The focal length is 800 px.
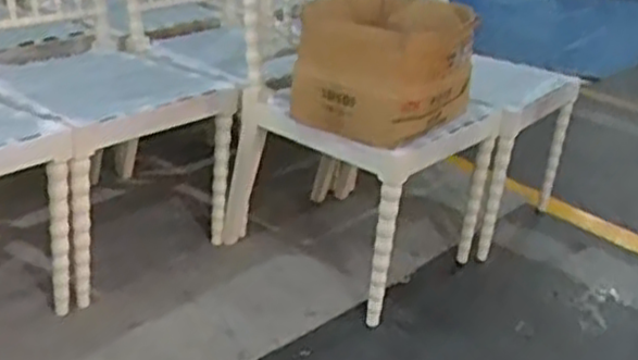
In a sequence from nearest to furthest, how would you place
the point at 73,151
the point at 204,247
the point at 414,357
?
the point at 73,151 → the point at 414,357 → the point at 204,247

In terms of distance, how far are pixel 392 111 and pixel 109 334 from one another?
31.25 inches

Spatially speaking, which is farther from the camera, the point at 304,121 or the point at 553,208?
the point at 553,208

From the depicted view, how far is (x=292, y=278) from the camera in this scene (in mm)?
1960

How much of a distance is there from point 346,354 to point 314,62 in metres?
0.63

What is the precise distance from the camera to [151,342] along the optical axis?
1679 mm

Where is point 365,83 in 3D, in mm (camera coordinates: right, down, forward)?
(98, -203, 1682)

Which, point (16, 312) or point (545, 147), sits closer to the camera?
point (16, 312)

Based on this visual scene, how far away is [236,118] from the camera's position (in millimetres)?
1956

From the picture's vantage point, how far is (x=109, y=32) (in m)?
2.14

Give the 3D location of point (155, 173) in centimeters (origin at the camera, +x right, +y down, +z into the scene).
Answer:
(-47.4, -1.9, 235.2)

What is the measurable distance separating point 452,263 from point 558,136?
559 millimetres

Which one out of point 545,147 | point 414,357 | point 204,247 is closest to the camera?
point 414,357

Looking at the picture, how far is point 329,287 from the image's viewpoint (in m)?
1.96

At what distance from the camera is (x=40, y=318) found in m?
1.75

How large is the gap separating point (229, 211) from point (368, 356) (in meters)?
0.57

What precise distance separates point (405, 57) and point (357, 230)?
505mm

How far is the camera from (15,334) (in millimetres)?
1710

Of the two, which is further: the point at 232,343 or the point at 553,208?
the point at 553,208

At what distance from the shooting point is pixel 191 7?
2.34 meters

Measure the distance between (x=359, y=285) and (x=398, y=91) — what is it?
0.55m

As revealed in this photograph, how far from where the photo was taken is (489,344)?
187.6cm

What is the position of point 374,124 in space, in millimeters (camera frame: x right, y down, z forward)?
(117, -117, 1697)
